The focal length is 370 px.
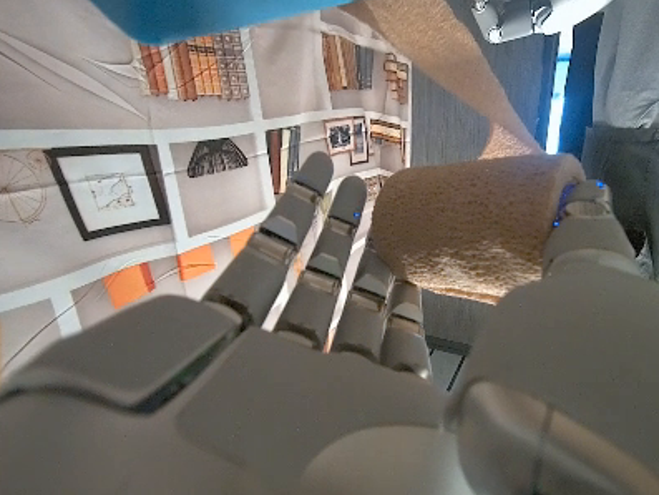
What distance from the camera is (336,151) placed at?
858 millimetres

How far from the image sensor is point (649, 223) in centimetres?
116.5

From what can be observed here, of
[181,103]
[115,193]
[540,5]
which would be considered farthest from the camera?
[181,103]

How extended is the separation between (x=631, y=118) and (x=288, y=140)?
3.562 ft

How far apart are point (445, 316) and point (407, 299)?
196.4cm

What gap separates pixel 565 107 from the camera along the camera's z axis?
5.237 feet

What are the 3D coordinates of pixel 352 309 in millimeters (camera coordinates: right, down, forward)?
(9, 21, 129)

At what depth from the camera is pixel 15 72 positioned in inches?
16.69

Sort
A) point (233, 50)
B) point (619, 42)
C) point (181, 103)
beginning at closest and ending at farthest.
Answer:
1. point (181, 103)
2. point (233, 50)
3. point (619, 42)

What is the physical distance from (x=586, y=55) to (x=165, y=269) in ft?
6.035

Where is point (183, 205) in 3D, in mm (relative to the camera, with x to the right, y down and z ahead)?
(-201, -54, 571)

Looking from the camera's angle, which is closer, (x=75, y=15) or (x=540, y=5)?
(x=540, y=5)

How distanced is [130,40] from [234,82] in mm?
159

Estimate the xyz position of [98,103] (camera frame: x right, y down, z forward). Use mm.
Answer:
(-255, -149, 477)

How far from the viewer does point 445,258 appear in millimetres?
114

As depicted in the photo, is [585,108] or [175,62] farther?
[585,108]

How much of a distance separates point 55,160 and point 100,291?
141 mm

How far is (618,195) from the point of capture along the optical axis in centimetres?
120.0

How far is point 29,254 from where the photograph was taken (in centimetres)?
43.2

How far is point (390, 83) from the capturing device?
0.975 m

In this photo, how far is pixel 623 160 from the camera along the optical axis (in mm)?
1133

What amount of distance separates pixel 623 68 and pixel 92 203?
4.561 ft

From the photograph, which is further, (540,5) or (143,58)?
(143,58)
